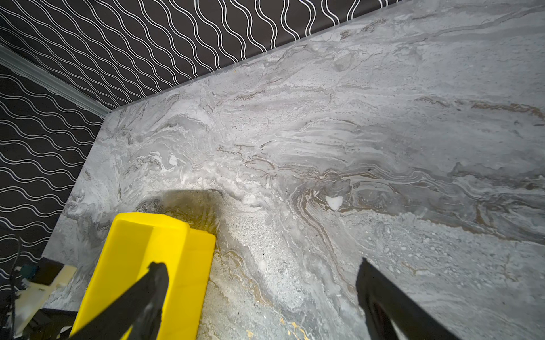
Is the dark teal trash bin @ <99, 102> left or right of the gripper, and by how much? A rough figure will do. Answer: dark teal trash bin not visible
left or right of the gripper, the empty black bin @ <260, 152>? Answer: not found
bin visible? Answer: yes
